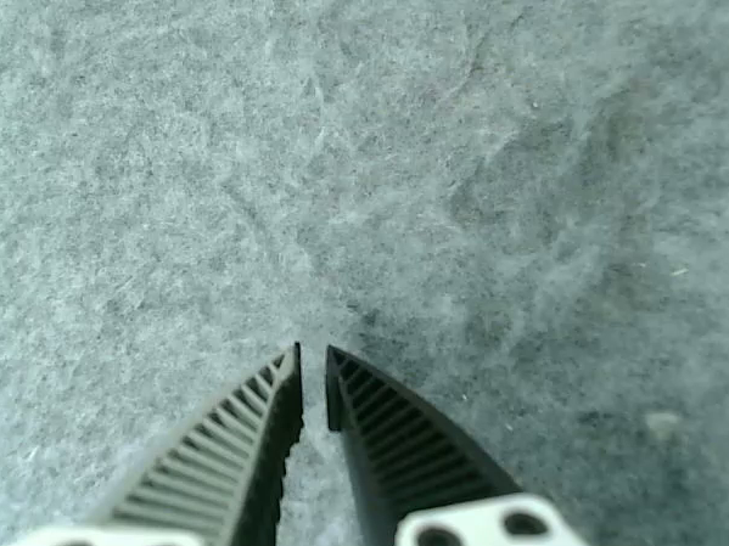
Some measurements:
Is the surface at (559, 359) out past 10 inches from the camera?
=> no
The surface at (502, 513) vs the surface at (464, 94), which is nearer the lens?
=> the surface at (502, 513)
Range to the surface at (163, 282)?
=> approx. 6.7 inches
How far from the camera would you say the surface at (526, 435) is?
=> approx. 5.6 inches
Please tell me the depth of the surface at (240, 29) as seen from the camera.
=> approx. 7.1 inches
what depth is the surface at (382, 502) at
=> approx. 3.4 inches
